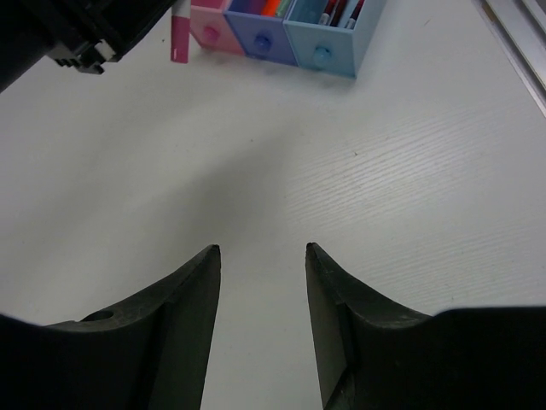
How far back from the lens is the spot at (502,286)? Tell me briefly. The depth is 29.9 cm.
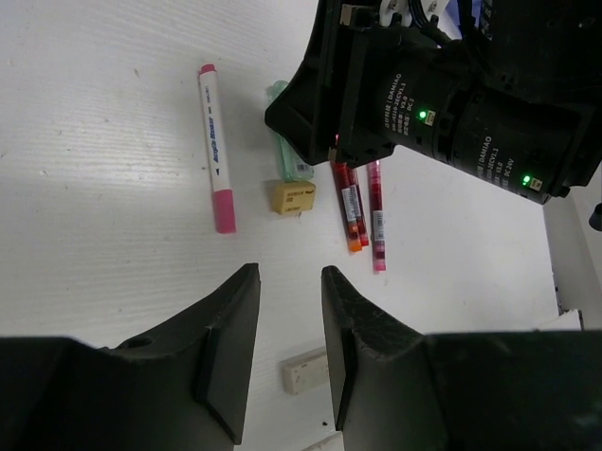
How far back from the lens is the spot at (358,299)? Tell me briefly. The depth is 10.3 cm.
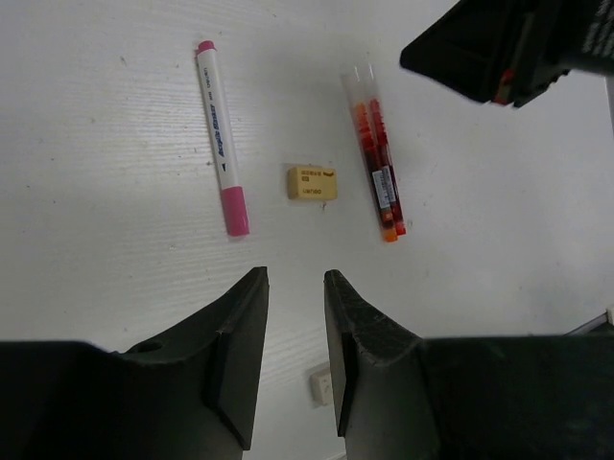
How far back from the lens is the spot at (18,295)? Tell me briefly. The depth is 17.8 cm.
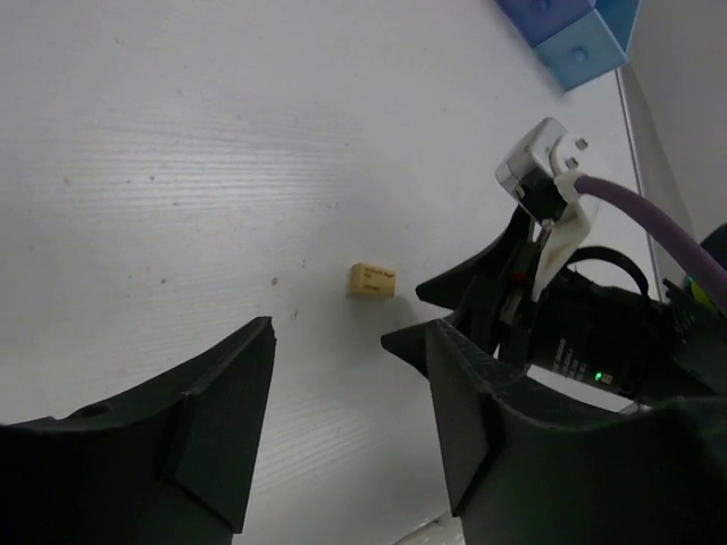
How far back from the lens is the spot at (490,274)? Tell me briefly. The depth is 29.6 cm.
